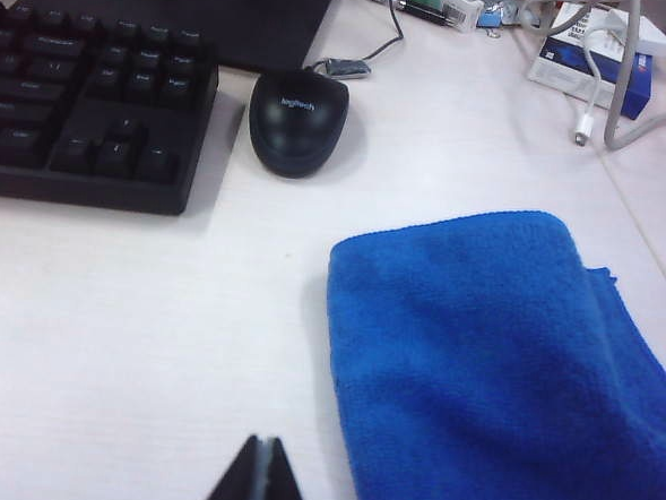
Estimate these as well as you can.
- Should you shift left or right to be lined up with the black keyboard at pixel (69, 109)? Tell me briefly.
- I'm going with left.
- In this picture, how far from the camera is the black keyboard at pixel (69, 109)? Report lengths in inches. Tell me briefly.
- 11.0 inches or so.
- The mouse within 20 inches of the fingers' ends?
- yes
